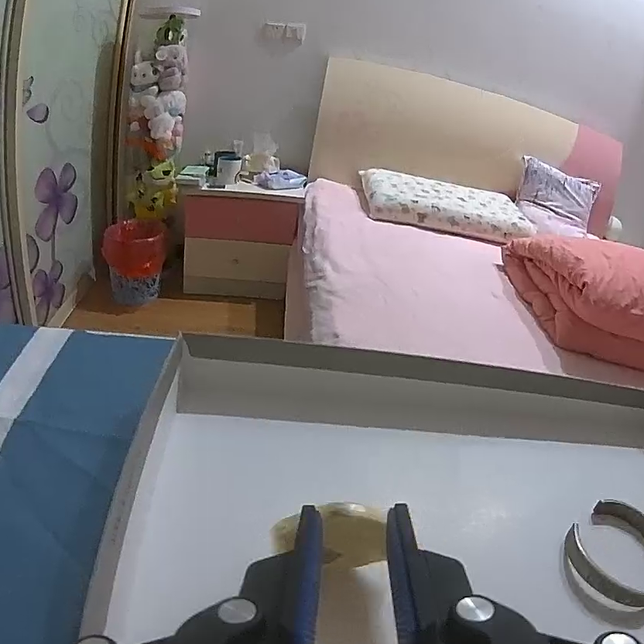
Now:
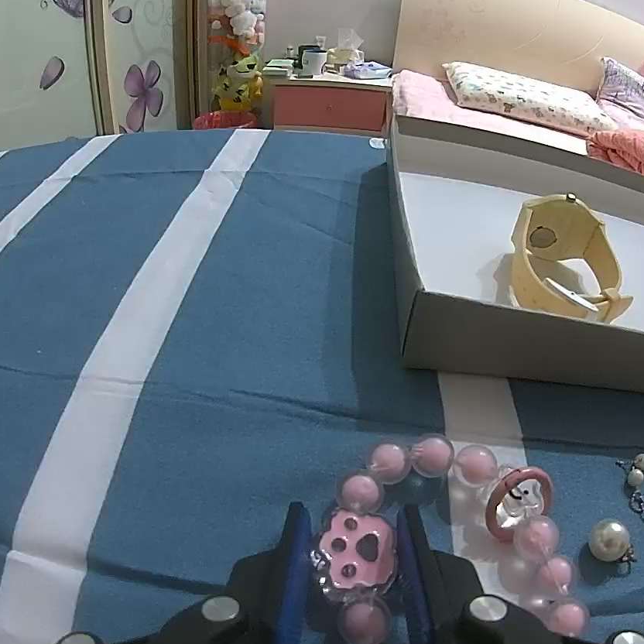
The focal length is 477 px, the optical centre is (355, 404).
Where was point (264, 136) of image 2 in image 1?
[59, 346]
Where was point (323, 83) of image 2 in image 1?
[235, 193]
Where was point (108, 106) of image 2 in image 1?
[16, 214]
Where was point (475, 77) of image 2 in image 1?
[389, 186]
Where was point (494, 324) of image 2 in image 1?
out of view
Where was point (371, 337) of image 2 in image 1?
out of view
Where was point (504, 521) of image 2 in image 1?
out of view
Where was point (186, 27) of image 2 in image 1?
[107, 126]
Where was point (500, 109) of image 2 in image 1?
[413, 219]
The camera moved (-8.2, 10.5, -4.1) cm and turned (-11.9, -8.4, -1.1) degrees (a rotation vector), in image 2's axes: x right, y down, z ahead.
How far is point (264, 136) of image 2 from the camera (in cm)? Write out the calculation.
Match in image 1: (59, 346)
Lens distortion: too large to triangulate
Estimated depth ≈ 31.5 cm
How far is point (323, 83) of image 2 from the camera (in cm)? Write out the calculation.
Match in image 1: (235, 193)
Lens distortion: too large to triangulate
Estimated depth ≈ 150.0 cm
